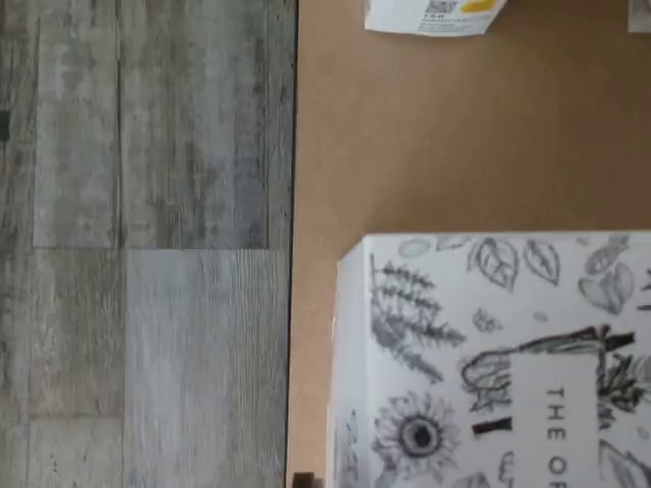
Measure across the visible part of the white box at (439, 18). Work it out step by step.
Physical span ≈ 5.7 cm
Edge pixels: (365, 18), (493, 18)
Span in pixels = 493 − 365 = 128 px
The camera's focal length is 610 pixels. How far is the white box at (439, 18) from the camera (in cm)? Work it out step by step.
Depth = focal length × physical span / span in pixels = 610 × 5.7 / 128 = 27.2 cm
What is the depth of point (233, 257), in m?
0.361
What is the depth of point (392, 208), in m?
0.291
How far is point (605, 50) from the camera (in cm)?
29.7
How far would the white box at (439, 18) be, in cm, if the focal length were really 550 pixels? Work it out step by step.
Depth = focal length × physical span / span in pixels = 550 × 5.7 / 128 = 24.5 cm
